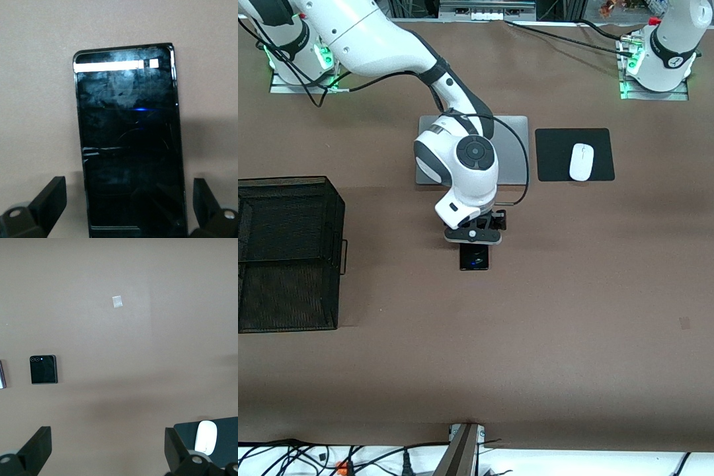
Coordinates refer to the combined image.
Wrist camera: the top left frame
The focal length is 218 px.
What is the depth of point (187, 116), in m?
0.165
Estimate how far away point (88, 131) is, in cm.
15.3
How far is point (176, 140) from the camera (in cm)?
15.2
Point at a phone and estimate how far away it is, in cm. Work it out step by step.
Position in the image: (128, 138)
Edge pixels: (81, 148), (181, 139)
Size in the image = sqrt((181 - 81)**2 + (148 - 139)**2) = 100 px
Real size ~ 7.1 cm
Distance = focal length * real size / size in the image = 218 * 7.1 / 100 = 15.5 cm
